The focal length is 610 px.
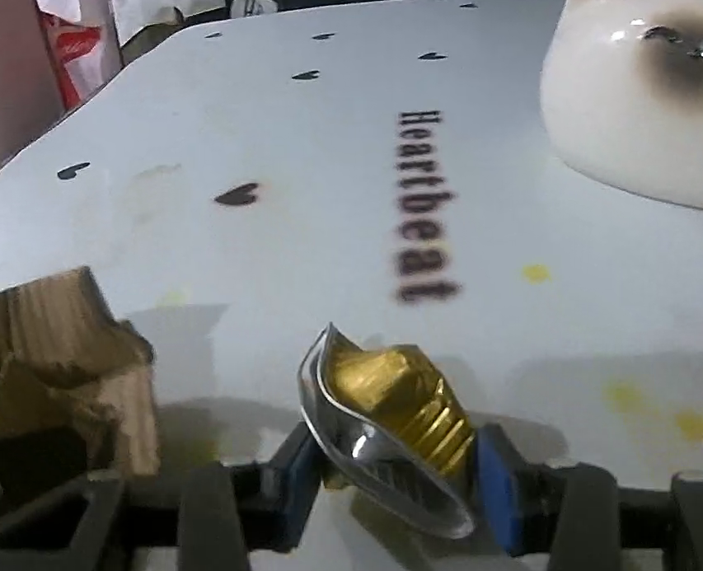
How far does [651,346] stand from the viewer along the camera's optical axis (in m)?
0.196

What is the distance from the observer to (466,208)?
0.950 feet

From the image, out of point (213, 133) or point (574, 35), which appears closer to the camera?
point (574, 35)

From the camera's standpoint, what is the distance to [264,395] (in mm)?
205

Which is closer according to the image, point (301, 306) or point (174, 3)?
point (301, 306)

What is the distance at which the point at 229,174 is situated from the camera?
1.186ft

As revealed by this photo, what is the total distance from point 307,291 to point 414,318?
1.89 inches

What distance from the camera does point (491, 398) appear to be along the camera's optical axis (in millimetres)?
189

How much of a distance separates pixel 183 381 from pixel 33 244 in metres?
0.179

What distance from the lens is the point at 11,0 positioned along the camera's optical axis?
118.0cm

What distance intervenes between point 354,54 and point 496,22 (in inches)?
7.06

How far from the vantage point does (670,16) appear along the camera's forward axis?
23.6 centimetres

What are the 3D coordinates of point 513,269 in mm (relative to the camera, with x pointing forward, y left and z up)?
(245, -66, 7)

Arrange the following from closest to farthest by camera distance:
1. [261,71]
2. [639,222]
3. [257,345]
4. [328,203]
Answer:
[257,345] → [639,222] → [328,203] → [261,71]

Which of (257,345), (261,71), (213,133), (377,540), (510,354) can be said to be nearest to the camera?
(377,540)

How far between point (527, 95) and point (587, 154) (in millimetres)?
142

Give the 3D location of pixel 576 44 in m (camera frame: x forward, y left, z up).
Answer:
(0.279, -0.112, 0.123)

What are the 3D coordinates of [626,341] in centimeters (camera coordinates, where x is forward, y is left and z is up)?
(20.0, -9.6, -2.0)

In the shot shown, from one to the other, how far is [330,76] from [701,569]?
497 mm

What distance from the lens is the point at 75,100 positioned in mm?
1203

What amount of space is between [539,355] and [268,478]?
0.415 feet

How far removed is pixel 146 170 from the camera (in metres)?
0.388

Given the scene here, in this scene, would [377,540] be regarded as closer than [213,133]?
Yes
